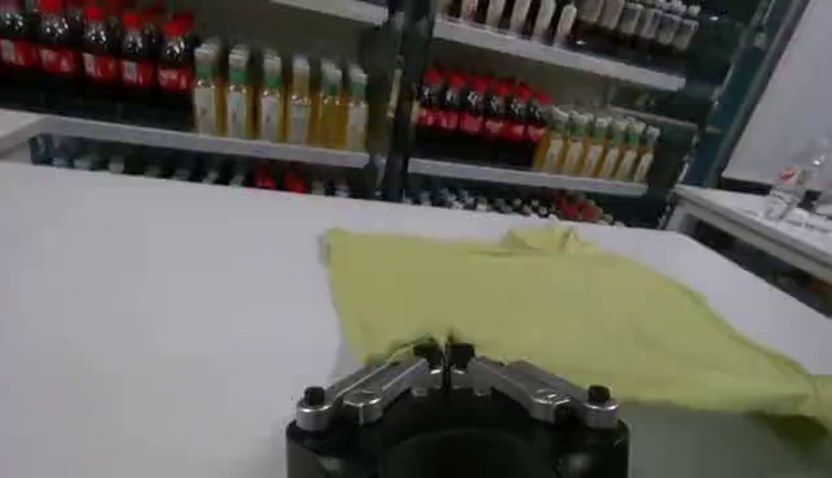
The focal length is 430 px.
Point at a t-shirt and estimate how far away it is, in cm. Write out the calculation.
Pixel: (572, 318)
Opposite edges: (330, 273), (759, 342)
Size in the image = sqrt((759 - 330)^2 + (342 - 273)^2) = 435 px
Actual size ≈ 54.0 cm
Depth = focal length * actual size / size in the image = 430 * 54.0 / 435 = 53.4 cm
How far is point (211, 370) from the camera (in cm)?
32.4
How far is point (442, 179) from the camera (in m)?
1.480
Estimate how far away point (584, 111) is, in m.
1.418
